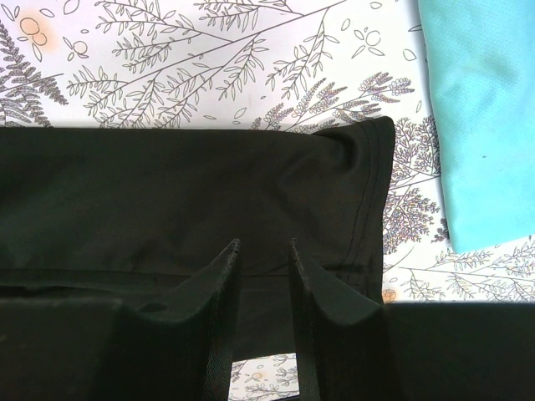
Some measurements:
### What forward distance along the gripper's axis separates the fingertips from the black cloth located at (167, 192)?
Close to 6.0 centimeters.

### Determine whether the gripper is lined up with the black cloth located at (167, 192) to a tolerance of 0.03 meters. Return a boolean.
False

